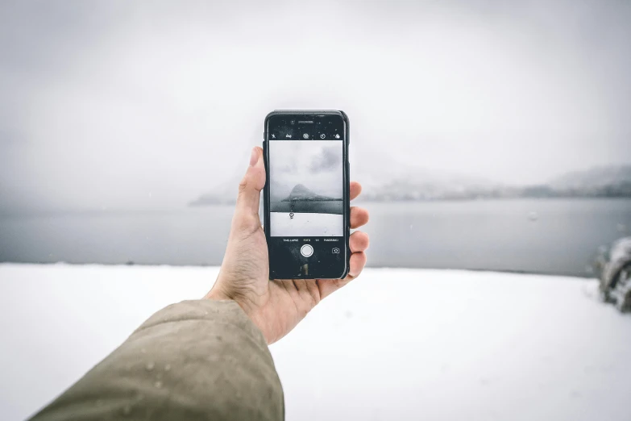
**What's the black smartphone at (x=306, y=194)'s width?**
7.0 cm.

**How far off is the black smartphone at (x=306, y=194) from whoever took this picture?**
29.2 cm.

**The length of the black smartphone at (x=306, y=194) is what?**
13.9 cm.

